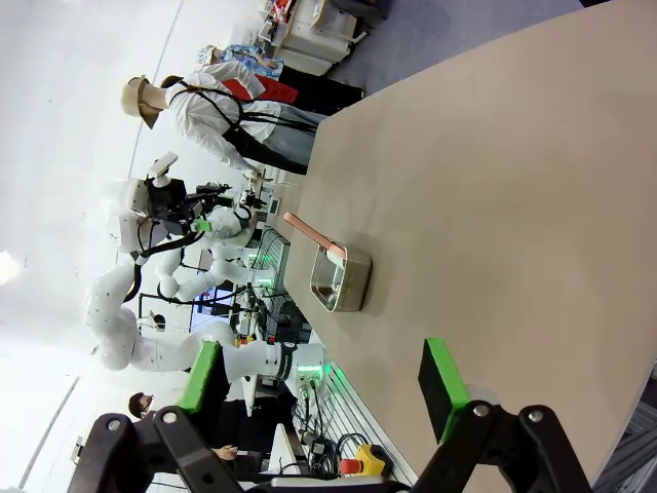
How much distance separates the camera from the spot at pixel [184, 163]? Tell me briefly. Estimated at 4.20 m.
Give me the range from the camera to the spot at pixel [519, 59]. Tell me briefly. The depth is 0.38 m.
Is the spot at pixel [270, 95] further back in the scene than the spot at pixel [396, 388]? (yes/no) Yes
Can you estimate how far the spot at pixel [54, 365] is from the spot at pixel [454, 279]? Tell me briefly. About 4.77 m, straight-line.
